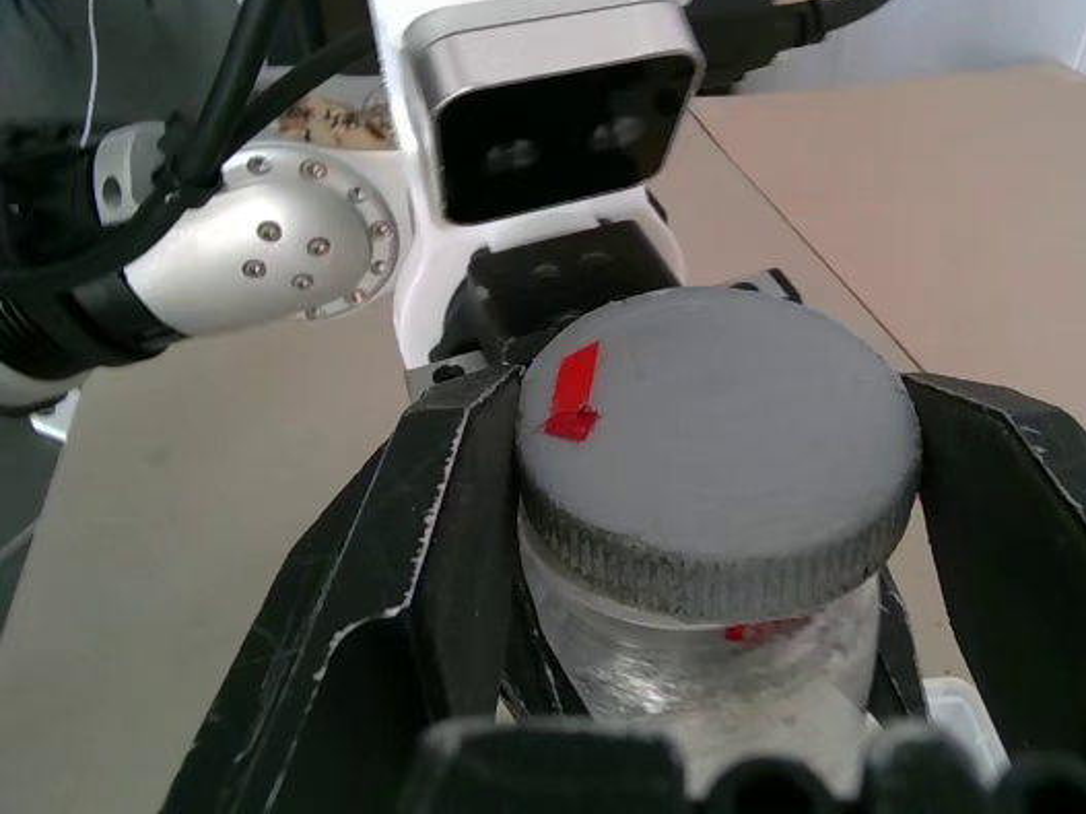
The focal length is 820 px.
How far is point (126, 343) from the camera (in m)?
0.220
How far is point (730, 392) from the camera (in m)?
0.096
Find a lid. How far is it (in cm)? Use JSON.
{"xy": [722, 444], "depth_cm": 8.9}
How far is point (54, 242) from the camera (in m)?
0.208
